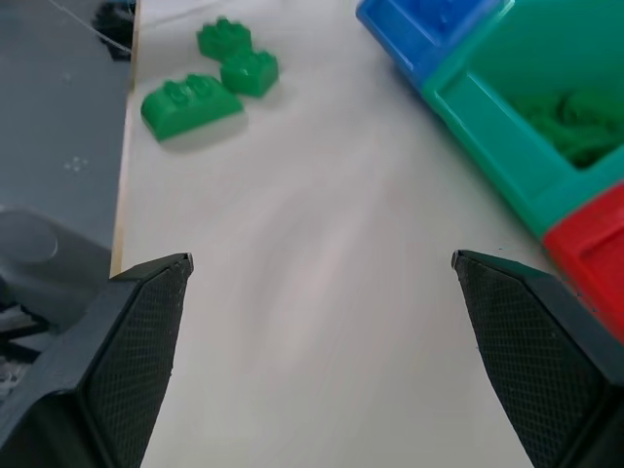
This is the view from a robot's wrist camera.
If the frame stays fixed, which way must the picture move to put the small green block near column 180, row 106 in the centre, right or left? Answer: right
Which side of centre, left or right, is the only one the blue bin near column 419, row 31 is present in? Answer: right
